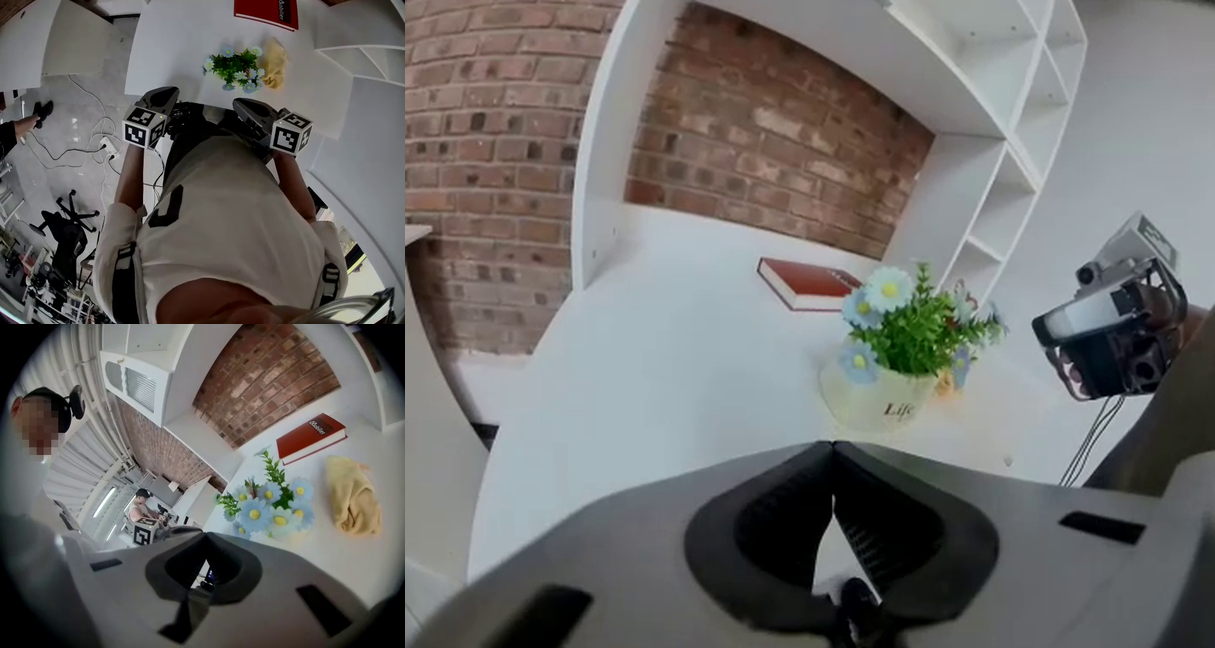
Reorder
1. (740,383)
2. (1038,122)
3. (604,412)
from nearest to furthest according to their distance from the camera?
(604,412)
(740,383)
(1038,122)

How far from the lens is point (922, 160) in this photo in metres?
0.72

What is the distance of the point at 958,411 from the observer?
14.01 inches

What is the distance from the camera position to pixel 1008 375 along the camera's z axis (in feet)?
1.93

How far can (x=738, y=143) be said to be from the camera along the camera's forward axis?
0.52 meters

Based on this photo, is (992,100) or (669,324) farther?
(992,100)

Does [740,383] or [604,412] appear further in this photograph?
[740,383]

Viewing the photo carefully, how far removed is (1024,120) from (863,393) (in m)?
1.05

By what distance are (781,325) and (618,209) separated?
40.3 cm

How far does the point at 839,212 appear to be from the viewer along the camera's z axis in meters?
0.73

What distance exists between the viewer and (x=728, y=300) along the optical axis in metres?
0.42

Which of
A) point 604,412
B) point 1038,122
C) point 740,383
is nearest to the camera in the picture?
point 604,412

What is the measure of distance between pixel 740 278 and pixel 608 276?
24.2 cm

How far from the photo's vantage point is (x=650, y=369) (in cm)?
24.3

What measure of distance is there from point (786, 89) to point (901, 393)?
0.69 metres

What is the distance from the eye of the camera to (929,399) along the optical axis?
364 mm

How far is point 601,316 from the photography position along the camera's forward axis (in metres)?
0.28

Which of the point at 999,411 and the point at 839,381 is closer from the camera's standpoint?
the point at 839,381

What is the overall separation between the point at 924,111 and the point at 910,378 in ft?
2.23

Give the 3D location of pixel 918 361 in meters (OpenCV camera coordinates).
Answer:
(0.107, 0.038, 0.241)

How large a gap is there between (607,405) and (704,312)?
20.3 centimetres

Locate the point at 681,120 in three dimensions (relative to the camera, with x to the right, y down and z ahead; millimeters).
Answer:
(-293, -444, 449)

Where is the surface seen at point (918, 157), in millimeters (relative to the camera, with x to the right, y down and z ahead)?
(348, -544, 707)
